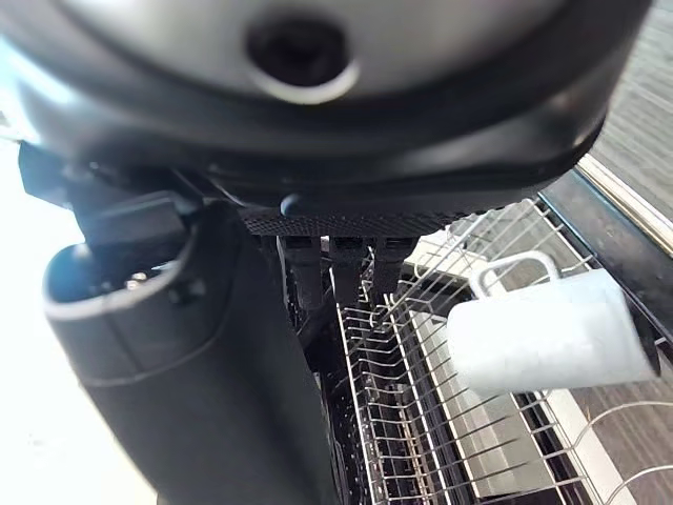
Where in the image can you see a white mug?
[547, 336]

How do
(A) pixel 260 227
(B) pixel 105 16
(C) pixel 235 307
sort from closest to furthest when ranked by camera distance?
(B) pixel 105 16 < (C) pixel 235 307 < (A) pixel 260 227

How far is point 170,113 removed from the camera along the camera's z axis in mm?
45

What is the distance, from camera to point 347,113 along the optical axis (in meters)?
0.049

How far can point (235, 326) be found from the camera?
60 mm

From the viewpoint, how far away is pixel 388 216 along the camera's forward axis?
0.083 m

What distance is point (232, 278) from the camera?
0.061 meters

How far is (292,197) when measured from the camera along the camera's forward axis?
0.061 m

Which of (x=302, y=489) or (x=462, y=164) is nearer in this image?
(x=462, y=164)

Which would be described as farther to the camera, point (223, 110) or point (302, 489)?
point (302, 489)

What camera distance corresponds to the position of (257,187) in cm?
6.0

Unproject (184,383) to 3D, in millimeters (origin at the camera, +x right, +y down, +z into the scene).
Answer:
(-27, 21, 56)

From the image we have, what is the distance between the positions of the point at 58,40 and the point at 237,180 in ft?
0.093

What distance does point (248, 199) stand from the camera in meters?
0.064

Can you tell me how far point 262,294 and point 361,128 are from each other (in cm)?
3.8

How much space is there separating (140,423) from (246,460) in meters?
0.023

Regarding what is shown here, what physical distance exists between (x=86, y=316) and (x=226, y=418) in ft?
0.102

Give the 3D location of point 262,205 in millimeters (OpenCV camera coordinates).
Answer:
(-15, -12, 67)
